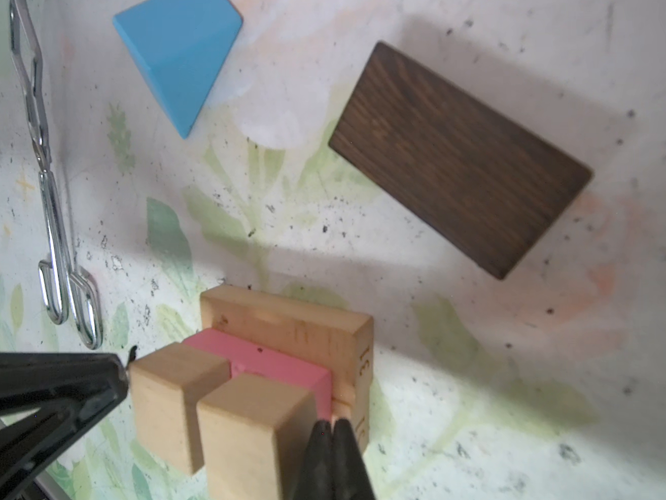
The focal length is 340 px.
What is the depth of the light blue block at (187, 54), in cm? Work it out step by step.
Actual span ~ 4.0 cm
Edge pixels: (145, 79), (241, 23)
Span in the image = sqrt((241 - 145)**2 + (79 - 23)**2) = 111 px
Distance from the camera = focal length * actual span / span in the image = 340 * 4.0 / 111 = 12.3 cm
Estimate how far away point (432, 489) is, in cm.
11.9
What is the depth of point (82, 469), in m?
0.291
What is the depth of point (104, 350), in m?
0.232
